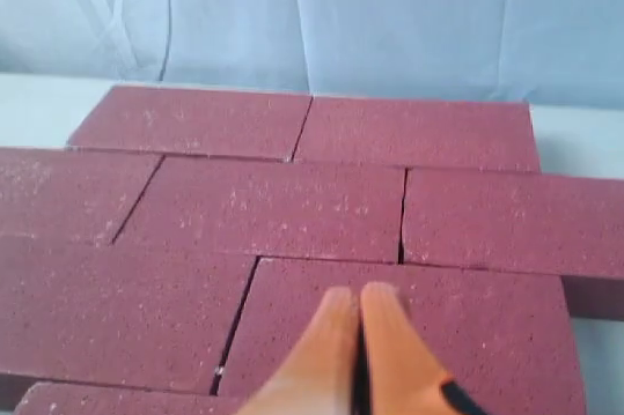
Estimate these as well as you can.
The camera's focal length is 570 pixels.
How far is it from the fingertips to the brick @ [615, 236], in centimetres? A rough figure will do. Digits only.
41
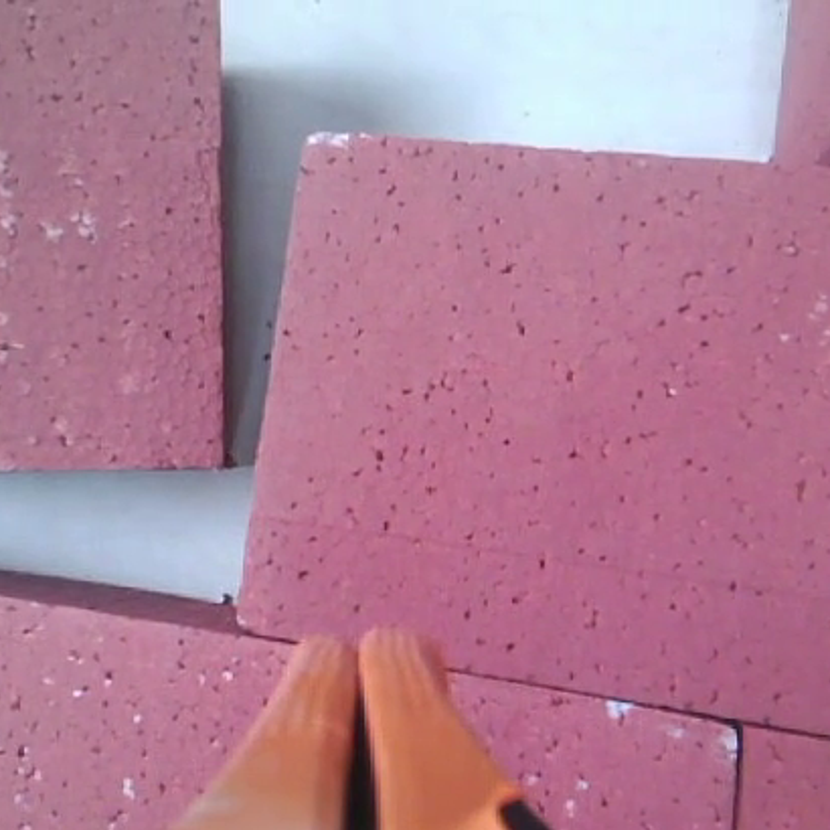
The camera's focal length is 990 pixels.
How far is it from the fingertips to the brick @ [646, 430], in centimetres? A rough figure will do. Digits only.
12
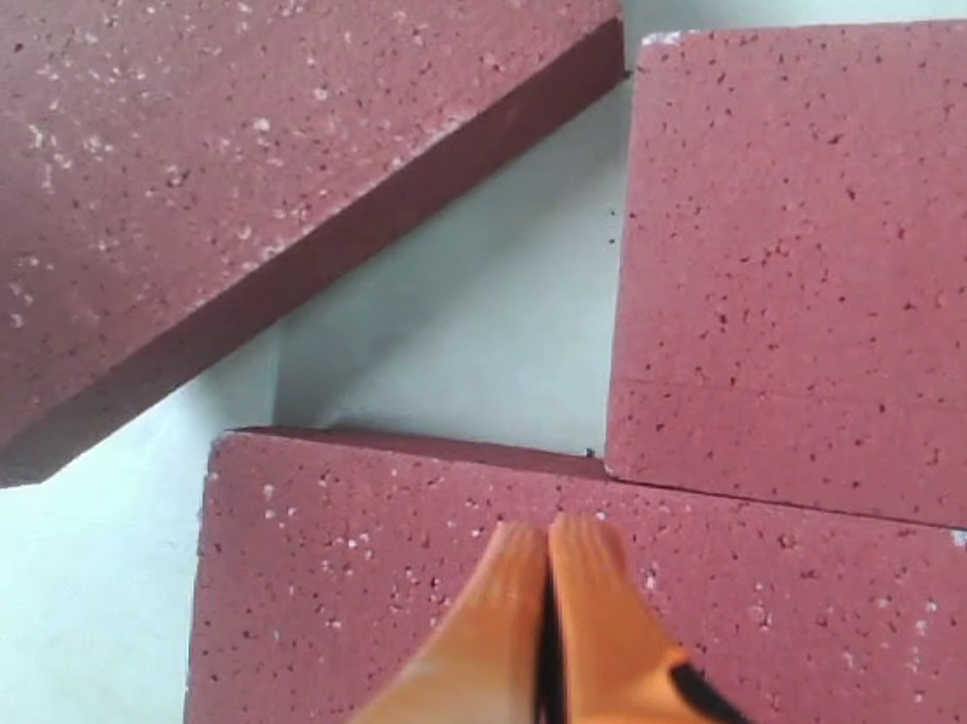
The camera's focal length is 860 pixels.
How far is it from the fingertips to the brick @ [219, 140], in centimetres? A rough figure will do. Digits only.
17
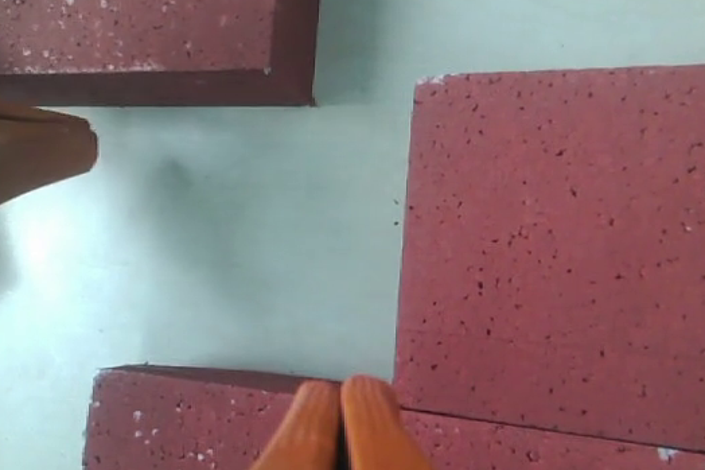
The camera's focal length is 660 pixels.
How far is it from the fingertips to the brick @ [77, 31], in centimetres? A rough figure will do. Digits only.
25
